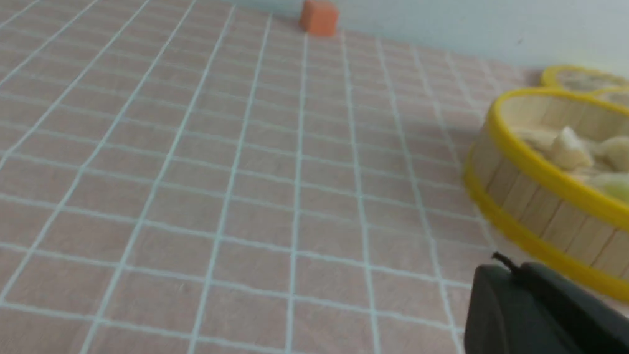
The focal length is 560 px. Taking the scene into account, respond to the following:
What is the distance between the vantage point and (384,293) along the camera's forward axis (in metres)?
0.34

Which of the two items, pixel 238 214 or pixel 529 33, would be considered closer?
pixel 238 214

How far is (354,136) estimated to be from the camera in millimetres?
496

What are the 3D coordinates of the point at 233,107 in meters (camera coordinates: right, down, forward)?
(-0.070, -0.060, 0.482)

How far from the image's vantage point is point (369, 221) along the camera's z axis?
39.3 cm

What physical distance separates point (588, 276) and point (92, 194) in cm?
33.4

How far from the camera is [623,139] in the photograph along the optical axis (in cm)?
52.4

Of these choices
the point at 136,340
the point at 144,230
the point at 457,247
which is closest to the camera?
the point at 136,340

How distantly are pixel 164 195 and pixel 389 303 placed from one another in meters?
0.15

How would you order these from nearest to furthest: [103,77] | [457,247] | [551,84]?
1. [457,247]
2. [103,77]
3. [551,84]

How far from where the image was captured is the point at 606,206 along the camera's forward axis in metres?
0.38

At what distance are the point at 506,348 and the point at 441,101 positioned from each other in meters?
0.55

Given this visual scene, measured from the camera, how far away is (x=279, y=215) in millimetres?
372

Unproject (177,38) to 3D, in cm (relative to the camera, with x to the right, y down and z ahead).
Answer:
(-14.2, -14.3, 57.6)

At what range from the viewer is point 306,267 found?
33.7 centimetres

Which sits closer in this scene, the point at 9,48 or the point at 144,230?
the point at 144,230

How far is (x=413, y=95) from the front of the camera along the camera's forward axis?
615 mm

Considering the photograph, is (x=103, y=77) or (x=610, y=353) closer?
(x=610, y=353)

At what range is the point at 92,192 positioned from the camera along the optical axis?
13.50 inches

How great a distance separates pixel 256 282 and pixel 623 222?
0.24 m

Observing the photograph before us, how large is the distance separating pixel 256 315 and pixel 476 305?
0.20 metres

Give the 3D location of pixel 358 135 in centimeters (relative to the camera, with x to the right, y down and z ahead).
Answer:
(3.9, -3.7, 49.8)

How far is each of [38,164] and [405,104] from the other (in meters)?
0.36
